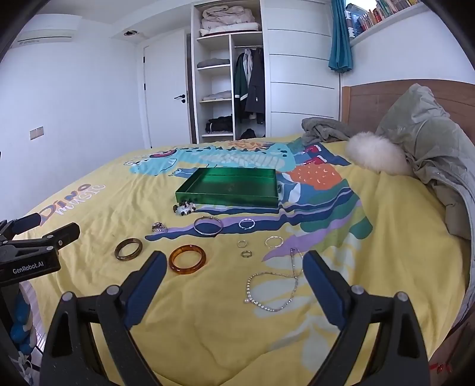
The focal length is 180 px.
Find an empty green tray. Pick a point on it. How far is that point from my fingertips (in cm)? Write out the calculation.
Where the fingertips would meet: pixel (236, 250), depth ≈ 12.9 cm
Empty green tray: pixel (226, 199), depth ≈ 50.8 cm
Ahead = object depth - fingertip depth = 50.8 - 12.9 = 37.9 cm
Right of the fingertips ≈ -2.6 cm
Down from the fingertips ≈ -3.6 cm
Total distance = √(ahead² + right² + down²) = √(37.9² + (-2.6)² + (-3.6)²) = 38.2 cm
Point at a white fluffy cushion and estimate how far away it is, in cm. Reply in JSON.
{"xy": [375, 156], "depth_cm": 41.8}
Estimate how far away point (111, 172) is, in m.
0.88
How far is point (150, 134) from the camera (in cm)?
248.3
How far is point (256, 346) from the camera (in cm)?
19.0
